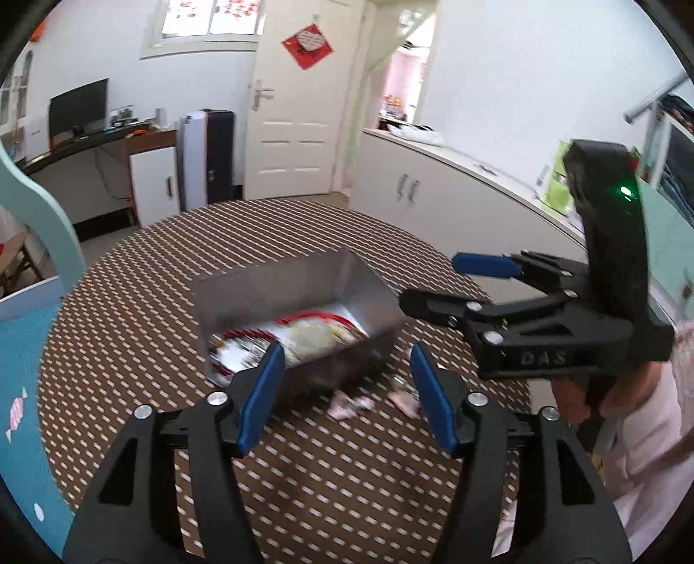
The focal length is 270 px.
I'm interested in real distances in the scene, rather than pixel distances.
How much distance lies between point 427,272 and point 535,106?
1277mm

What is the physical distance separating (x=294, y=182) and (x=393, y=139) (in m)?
1.328

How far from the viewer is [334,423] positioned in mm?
180

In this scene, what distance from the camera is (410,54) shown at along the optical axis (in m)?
3.266

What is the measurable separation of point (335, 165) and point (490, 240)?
184.5 centimetres

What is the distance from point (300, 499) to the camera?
0.422ft

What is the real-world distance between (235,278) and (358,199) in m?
1.295

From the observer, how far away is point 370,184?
4.253ft

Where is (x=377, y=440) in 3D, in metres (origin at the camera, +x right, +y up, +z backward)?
(0.022, -0.121, -0.174)

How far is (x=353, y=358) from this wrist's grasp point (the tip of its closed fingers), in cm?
5.3

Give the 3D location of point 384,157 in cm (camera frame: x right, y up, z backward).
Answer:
(17.3, 58.4, -117.5)

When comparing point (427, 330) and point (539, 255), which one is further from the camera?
point (427, 330)

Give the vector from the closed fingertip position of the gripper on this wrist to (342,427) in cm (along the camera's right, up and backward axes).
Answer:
(-0.3, -7.6, -4.8)

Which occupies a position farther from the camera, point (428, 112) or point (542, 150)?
point (428, 112)

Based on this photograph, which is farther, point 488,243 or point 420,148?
point 420,148

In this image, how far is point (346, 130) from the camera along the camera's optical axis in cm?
215.2

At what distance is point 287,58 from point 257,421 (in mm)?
2244

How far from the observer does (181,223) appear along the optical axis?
0.361 metres

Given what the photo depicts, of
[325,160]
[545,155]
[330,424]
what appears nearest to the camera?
[330,424]

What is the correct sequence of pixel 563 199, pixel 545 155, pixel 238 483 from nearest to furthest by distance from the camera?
pixel 238 483 < pixel 563 199 < pixel 545 155

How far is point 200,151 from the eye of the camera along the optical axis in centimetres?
129.3

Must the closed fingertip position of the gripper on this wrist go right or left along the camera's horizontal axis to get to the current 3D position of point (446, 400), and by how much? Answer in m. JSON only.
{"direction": "right", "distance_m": 0.032}

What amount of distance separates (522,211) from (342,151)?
192.4 centimetres

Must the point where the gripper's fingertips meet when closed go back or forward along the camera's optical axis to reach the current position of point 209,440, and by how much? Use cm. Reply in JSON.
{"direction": "back", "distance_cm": 7.7}

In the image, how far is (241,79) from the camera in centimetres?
145.7

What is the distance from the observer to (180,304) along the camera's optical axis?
0.240 meters

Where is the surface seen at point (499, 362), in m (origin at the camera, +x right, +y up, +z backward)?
(0.062, -0.034, -0.093)
